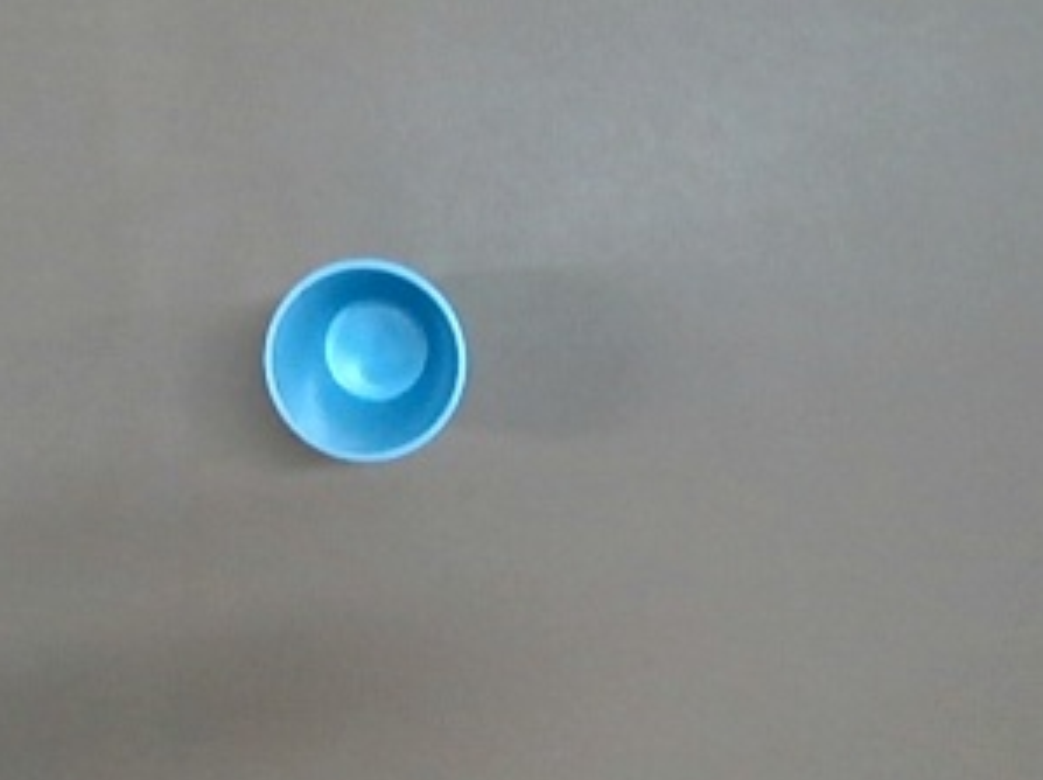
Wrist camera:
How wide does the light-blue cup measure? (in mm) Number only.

86

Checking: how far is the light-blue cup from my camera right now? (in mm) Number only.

611

